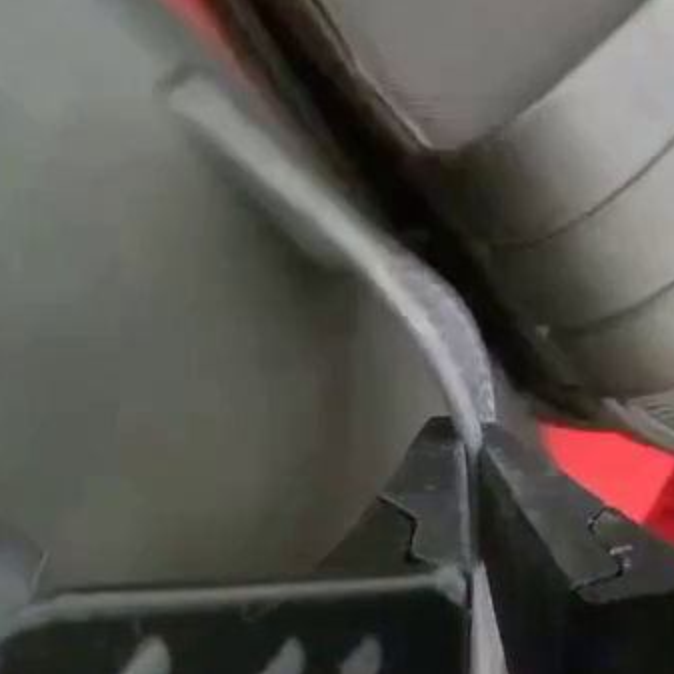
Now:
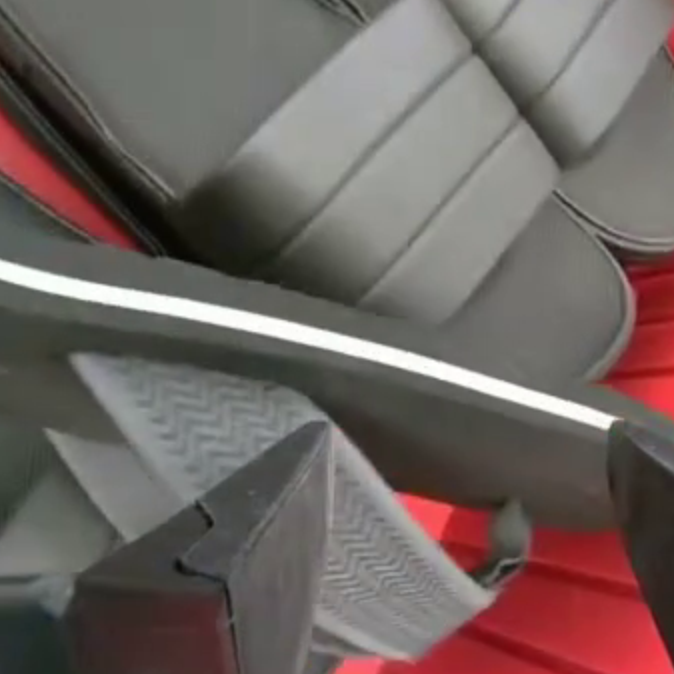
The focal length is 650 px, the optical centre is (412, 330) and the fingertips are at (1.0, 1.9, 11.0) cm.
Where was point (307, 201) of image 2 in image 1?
[603, 178]
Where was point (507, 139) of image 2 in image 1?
out of view
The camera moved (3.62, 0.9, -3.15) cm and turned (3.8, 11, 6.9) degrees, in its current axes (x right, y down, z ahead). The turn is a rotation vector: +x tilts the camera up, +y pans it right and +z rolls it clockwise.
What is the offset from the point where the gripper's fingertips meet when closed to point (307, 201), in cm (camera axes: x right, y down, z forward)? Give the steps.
In image 1: (603, 178)
Lens distortion: small
Without the rotation = (603, 178) rotated by (-3.8, -11, -6.9) degrees = (456, 214)
Disparity in x = 456 - 307 = 149 px
Pixels from centre = 456 - 412 = 44 px
Depth = (focal length * move right - pixels from centre * move ahead) / disparity = (650 * 3.62 - 44 * (-3.15)) / 149 = (2353 - (-138.6)) / 149 = 2491.6 / 149 = 16.7 cm
Right of the camera = (x - centre x) * depth / focal length = (307 - 412) * 16.7 / 650 = -2.7 cm
Down from the camera = (y - centre y) * depth / focal length = (201 - 330) * 16.7 / 650 = -3.3 cm
Offset = (right, down, depth) - fingertips = (-2.7, -3.3, 16.7) - (1.0, 1.9, 11.0) = (-3.7, -5.2, 5.7) cm
If I closed now, would that point be between the fingertips? no
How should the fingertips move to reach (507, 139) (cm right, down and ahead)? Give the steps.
In image 1: out of view, so can't triangulate
Depth by eye ≈ 19.4 cm
Right of the camera = (x - centre x) * depth / focal length = (507 - 412) * 19.4 / 650 = 2.8 cm
Down from the camera = (y - centre y) * depth / focal length = (139 - 330) * 19.4 / 650 = -5.7 cm
Offset = (right, down, depth) - fingertips = (2.8, -5.7, 19.4) - (1.0, 1.9, 11.0) = (1.8, -7.6, 8.4) cm
If I closed now, would that point be between the fingertips? no
